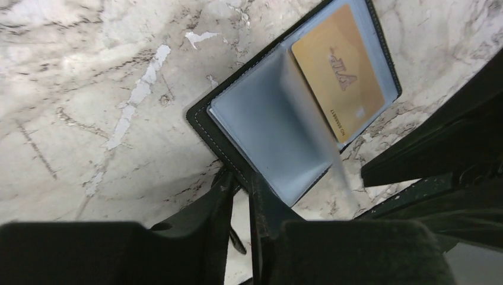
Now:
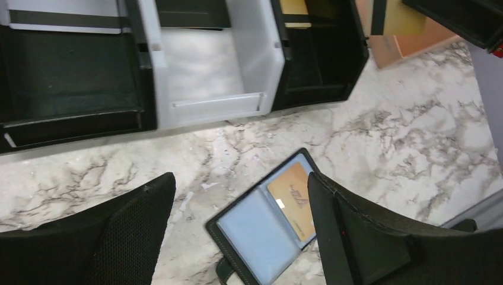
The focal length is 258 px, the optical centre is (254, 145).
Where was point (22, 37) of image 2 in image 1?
out of view
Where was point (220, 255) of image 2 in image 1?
[220, 162]
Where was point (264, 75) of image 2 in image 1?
out of view
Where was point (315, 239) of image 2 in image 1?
[360, 139]
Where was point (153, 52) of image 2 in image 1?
out of view
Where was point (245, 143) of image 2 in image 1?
out of view
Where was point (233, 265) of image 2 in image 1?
[243, 178]
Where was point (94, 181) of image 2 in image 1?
out of view
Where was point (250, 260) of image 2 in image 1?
[270, 172]
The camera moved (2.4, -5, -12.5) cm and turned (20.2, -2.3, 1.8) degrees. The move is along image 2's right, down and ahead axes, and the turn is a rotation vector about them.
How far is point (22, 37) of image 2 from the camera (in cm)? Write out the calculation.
Match in image 1: out of view, so can't triangulate
Depth by eye ≈ 22.8 cm
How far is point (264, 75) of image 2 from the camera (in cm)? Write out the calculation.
Match in image 1: out of view, so can't triangulate
Depth by eye ≈ 26.5 cm
